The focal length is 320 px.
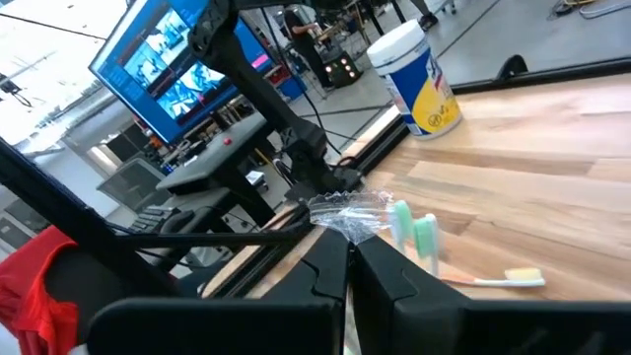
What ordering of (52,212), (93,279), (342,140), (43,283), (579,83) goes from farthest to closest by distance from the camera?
(342,140)
(93,279)
(43,283)
(579,83)
(52,212)

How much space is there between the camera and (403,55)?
1.876ft

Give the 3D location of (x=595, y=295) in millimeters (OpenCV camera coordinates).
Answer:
(247, 103, 280)

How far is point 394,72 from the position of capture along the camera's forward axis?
1.938 feet

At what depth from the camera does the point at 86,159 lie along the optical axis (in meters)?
4.586

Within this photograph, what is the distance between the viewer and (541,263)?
0.329 metres

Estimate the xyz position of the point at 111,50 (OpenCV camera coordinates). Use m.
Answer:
(-0.751, -0.469, 1.164)

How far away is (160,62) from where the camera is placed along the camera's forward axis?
1133mm

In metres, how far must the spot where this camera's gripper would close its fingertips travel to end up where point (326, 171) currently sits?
0.554

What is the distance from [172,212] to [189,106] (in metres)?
0.428

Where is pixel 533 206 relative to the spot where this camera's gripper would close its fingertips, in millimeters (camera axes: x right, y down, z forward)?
(256, 16, 278)

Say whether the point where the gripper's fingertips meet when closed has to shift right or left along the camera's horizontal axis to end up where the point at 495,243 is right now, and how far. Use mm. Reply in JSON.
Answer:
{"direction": "right", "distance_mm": 204}

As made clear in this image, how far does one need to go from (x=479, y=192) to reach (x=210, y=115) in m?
1.031

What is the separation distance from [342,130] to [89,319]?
3.047 m

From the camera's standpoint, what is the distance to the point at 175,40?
1.056 metres

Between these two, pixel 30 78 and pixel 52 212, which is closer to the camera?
pixel 52 212

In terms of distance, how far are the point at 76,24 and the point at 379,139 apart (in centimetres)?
466.4

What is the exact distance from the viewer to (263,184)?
12.481 feet

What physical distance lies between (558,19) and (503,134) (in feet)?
10.440

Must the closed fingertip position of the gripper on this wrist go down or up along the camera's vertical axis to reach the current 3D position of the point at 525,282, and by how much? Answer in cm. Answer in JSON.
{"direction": "down", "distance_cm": 8.5}

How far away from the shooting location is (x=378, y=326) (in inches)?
2.70

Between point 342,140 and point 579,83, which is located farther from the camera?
point 342,140

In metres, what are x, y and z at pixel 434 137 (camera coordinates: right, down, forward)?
(0.241, -0.083, 0.650)

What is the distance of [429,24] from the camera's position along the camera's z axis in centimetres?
514.4

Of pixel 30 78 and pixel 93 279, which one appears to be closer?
pixel 93 279

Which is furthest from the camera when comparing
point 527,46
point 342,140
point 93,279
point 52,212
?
point 342,140

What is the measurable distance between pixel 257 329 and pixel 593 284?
0.370m
